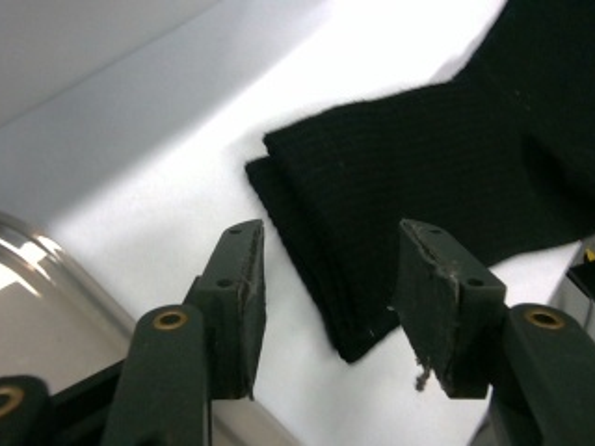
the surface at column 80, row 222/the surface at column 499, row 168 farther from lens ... surface at column 499, row 168
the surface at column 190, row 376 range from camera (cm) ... 5
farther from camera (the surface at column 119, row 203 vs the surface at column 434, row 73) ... surface at column 434, row 73
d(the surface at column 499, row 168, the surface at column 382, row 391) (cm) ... 10
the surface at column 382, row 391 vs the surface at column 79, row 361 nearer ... surface at column 79, row 361
